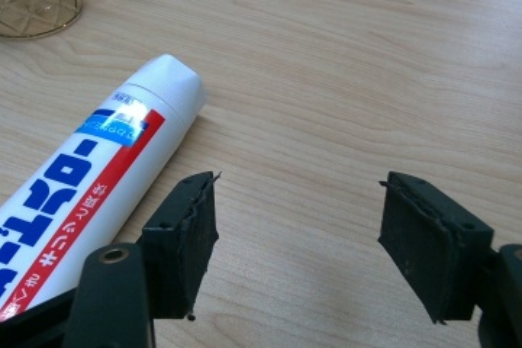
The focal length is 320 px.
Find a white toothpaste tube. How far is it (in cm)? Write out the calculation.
Location: (60, 219)
Endpoints: (50, 158), (120, 227)
Apparent span = √((120 − 50)² + (227 − 158)²) = 98 px
Real span ≈ 4.1 cm
Depth = focal length × real span ÷ apparent span = 320 × 4.1 ÷ 98 = 13.4 cm
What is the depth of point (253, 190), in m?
0.161
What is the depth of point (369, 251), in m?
0.144
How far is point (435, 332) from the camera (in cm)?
12.6
